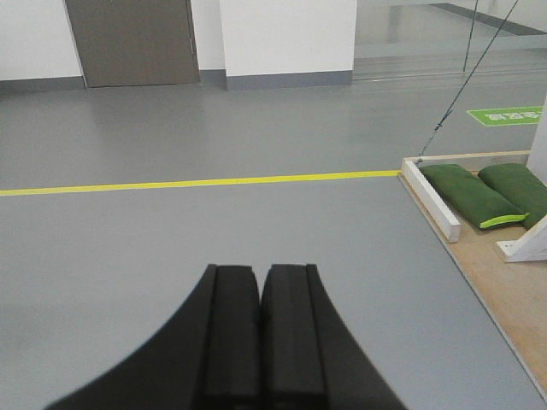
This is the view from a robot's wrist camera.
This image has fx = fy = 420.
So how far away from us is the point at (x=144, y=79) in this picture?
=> From the look of it, the point at (x=144, y=79) is 3.40 meters from the camera.
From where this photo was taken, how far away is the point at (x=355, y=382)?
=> The point at (x=355, y=382) has a depth from the camera of 0.09 meters.
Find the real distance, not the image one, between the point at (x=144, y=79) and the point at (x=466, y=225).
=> The point at (x=144, y=79) and the point at (x=466, y=225) sit about 2.71 meters from each other.
